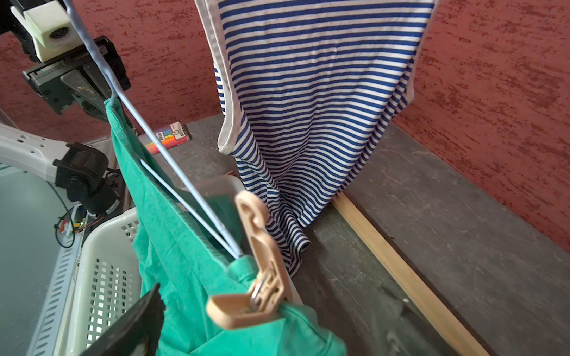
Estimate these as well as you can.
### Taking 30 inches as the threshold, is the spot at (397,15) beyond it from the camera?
No.

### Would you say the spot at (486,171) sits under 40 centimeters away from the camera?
No.

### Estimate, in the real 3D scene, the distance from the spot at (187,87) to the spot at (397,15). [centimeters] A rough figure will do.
63 centimeters.

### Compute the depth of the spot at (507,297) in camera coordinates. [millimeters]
387 millimeters.

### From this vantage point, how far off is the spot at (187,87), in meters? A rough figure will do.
0.72 meters.

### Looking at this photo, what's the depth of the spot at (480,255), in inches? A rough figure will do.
17 inches.

